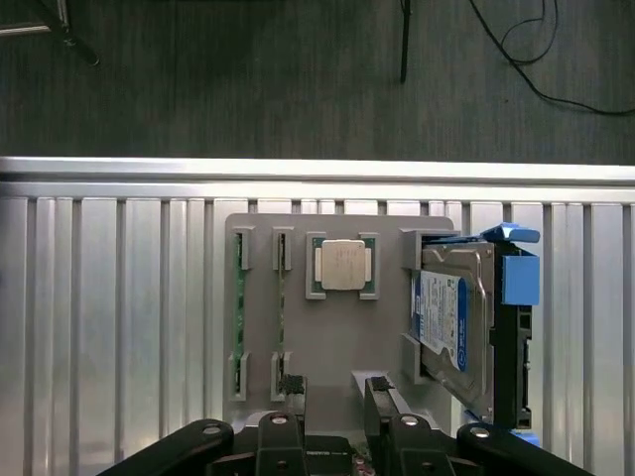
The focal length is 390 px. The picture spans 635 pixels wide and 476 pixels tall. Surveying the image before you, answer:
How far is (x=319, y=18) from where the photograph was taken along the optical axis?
48.25 inches

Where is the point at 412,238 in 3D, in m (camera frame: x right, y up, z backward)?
(0.081, 0.003, -0.332)

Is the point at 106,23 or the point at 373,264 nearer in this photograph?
the point at 373,264

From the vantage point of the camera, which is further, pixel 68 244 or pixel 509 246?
pixel 68 244

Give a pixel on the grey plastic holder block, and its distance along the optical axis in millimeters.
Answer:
(337, 336), 352 millimeters

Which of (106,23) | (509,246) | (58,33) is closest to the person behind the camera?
(509,246)

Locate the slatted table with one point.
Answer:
[110, 317]

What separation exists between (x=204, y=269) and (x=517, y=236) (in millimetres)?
260

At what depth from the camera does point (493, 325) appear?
8.23 inches

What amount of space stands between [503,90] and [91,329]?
133.6 cm

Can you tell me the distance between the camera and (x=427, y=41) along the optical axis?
1243 millimetres

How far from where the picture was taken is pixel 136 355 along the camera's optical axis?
35.1 centimetres

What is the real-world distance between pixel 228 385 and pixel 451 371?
0.190 metres

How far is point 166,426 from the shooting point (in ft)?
1.150

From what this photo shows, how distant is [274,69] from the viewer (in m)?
1.210

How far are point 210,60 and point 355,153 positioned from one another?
532mm

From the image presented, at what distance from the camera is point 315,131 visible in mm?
1209

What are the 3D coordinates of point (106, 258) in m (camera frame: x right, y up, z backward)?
(-0.190, -0.014, -0.352)

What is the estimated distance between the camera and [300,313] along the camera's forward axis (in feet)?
1.149
